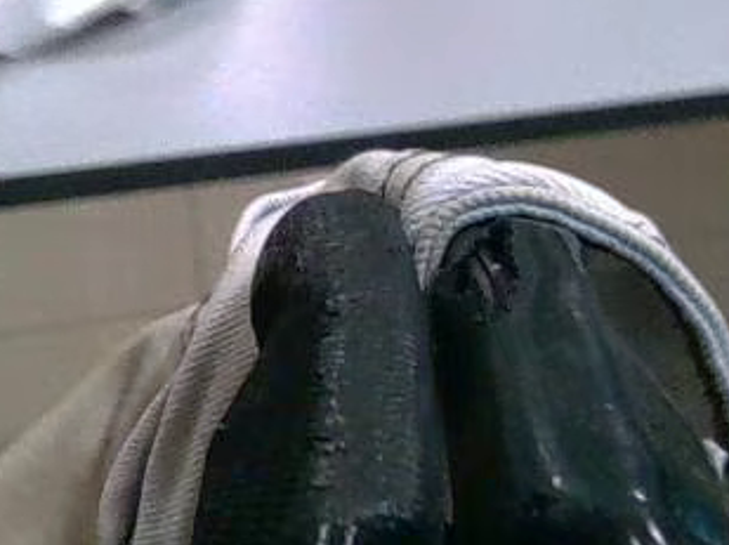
Operator: Is pixel 48,41 in excess of 20 centimeters from the lens? Yes or no?
Robot: yes
Operator: Less than 60 centimeters between the lens and pixel 109,149? Yes or no?
Robot: yes
Operator: Given 20 centimeters, is pixel 260,22 nearer the camera than that? Yes or no?
Robot: no
Operator: Using depth, how far is pixel 402,93 from pixel 109,149? [cm]
Robot: approximately 12.7 centimeters
Operator: quick q: pixel 244,314 farther from cam than pixel 402,93? Yes or no?
Robot: no
